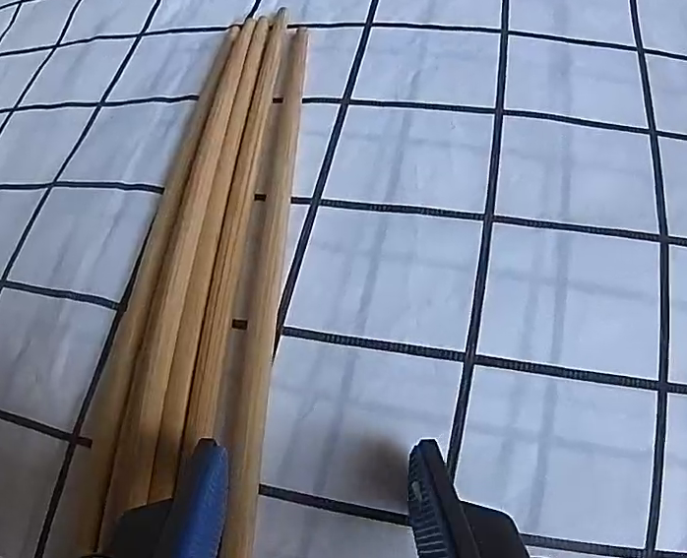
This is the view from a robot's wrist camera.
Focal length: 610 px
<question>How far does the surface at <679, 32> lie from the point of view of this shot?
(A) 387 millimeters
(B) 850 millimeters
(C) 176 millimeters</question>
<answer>(C) 176 millimeters</answer>
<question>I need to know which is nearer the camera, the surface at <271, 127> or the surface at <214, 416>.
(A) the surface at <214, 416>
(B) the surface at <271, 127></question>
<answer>(A) the surface at <214, 416></answer>
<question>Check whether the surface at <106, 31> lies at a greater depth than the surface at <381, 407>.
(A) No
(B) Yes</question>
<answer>(B) Yes</answer>
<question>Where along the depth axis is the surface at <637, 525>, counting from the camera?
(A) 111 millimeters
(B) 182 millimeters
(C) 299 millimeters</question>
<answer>(A) 111 millimeters</answer>
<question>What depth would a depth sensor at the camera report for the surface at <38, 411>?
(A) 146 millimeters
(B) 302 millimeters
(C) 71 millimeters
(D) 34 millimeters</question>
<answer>(A) 146 millimeters</answer>
